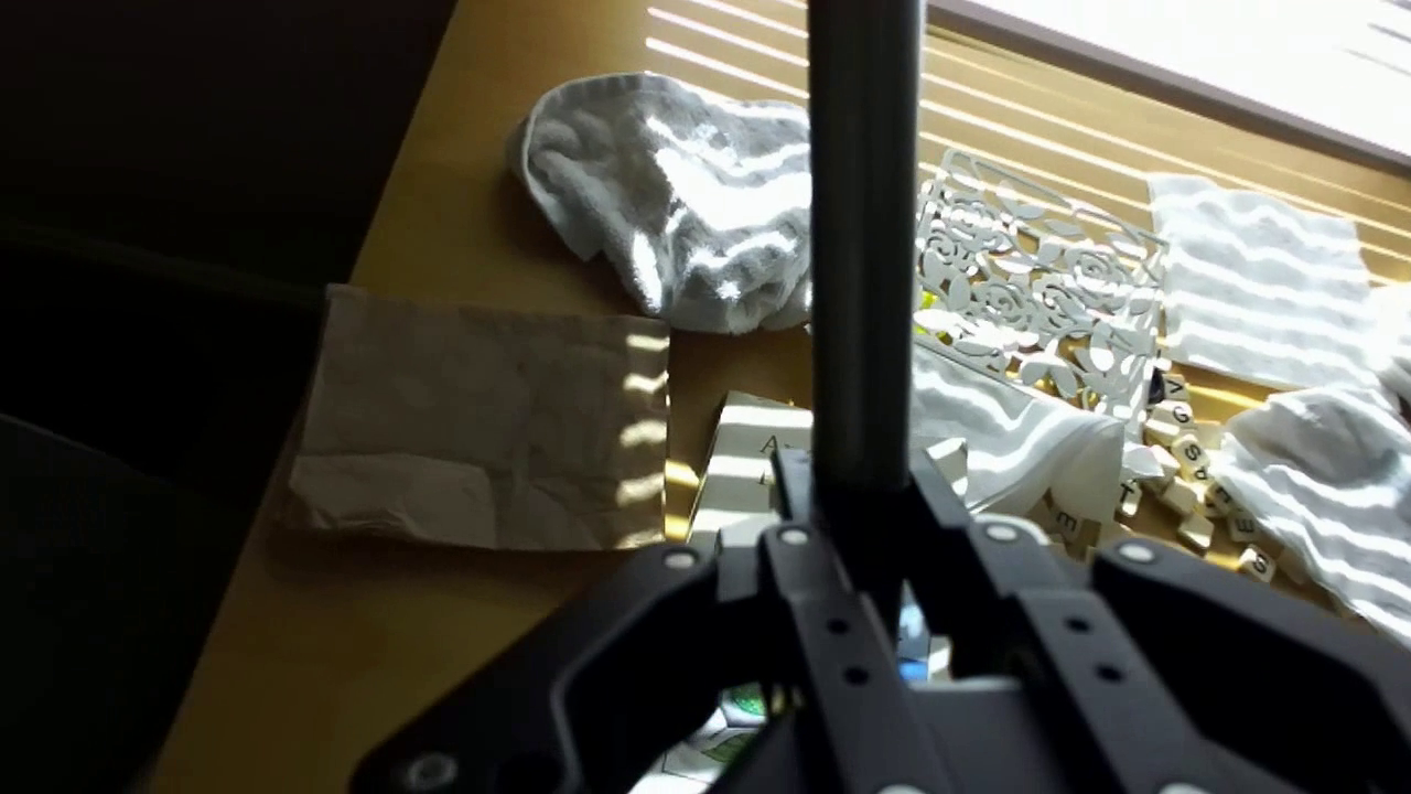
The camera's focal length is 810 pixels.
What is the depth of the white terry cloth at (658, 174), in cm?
47.1
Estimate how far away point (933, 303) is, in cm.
46.6
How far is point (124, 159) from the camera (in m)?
0.934
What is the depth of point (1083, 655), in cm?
9.2
